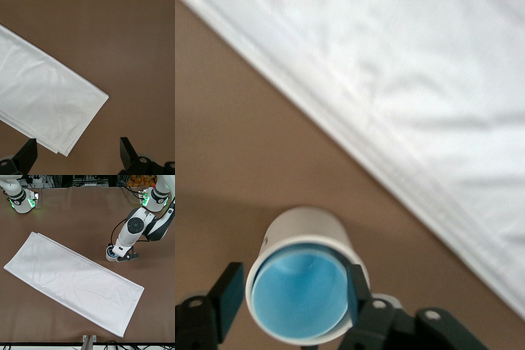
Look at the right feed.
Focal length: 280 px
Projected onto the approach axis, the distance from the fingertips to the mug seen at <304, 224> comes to 8 centimetres.
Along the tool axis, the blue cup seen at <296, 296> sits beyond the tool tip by 9 centimetres.
